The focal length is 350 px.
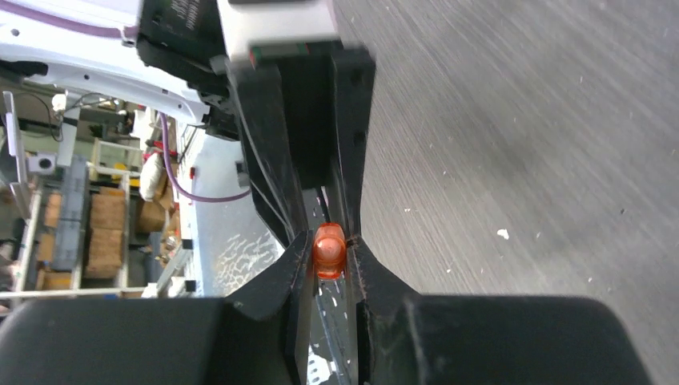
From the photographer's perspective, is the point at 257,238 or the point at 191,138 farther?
the point at 191,138

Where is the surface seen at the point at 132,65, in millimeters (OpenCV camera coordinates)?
(-225, -146, 381)

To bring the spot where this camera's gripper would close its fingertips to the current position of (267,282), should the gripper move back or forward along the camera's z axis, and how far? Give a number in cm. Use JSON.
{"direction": "back", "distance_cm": 5.9}

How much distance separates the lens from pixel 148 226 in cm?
402.6

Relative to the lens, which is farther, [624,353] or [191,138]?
[191,138]

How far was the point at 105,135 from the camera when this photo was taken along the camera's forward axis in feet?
13.864

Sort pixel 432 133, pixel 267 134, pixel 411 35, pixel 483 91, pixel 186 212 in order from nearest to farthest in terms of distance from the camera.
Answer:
1. pixel 267 134
2. pixel 483 91
3. pixel 432 133
4. pixel 411 35
5. pixel 186 212

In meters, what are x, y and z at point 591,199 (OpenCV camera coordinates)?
(0.183, 0.002, 0.244)

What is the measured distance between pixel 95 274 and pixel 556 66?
4171 mm

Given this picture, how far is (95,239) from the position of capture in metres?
3.470

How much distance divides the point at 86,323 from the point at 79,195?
14.191ft

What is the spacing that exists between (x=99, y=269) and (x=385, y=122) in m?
3.924

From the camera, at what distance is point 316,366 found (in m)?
0.452

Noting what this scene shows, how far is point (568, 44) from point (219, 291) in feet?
2.307

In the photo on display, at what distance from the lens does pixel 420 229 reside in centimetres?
35.6

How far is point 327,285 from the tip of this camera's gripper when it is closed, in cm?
32.4

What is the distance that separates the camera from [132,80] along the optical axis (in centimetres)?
43.9

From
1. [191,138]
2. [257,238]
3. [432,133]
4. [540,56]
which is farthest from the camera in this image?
[191,138]

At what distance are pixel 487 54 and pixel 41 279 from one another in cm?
400.9

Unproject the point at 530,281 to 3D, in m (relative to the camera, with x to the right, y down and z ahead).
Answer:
(0.153, 0.066, 0.269)

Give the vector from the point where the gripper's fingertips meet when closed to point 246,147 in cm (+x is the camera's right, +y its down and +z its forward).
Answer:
(-4.7, -4.6, 4.4)

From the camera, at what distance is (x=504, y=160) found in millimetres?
297

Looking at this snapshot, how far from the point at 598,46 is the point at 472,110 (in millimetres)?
102

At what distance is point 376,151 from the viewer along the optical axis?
0.420 metres

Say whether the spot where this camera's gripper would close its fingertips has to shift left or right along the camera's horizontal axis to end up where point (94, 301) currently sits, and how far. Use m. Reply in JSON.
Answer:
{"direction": "left", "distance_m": 0.021}

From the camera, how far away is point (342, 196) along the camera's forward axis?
188mm

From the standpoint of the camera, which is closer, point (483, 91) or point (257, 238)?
point (483, 91)
